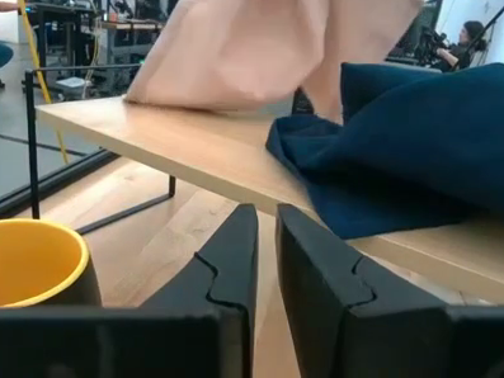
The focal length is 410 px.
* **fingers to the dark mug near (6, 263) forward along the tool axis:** 11.5 centimetres
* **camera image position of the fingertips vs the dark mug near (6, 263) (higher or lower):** higher
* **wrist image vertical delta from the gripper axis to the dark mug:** 9.3 centimetres down
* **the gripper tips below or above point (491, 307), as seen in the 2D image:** above
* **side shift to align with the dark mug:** 14.6 centimetres left
